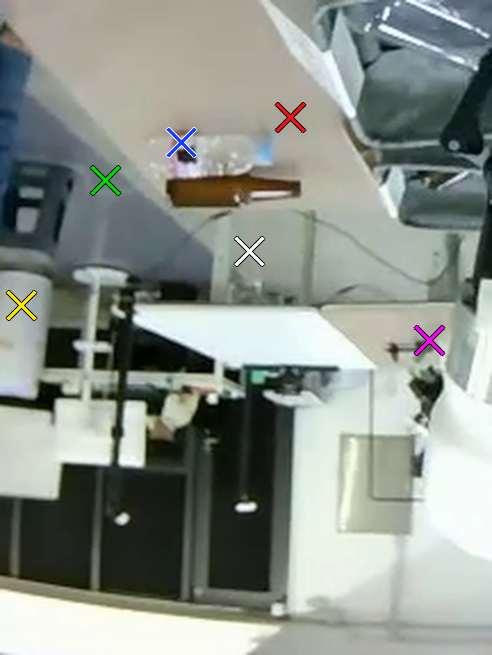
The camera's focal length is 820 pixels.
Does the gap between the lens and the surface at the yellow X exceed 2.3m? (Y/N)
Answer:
Y
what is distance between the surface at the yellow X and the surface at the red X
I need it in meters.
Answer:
4.05m
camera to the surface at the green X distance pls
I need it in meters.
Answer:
3.78m
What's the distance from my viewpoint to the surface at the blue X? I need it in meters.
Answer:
1.06m
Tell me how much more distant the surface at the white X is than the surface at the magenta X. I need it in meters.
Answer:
0.78m
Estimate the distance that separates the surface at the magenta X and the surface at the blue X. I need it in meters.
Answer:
1.56m
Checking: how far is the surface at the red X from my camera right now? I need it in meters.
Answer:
0.99m
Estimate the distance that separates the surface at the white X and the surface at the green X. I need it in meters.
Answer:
0.93m
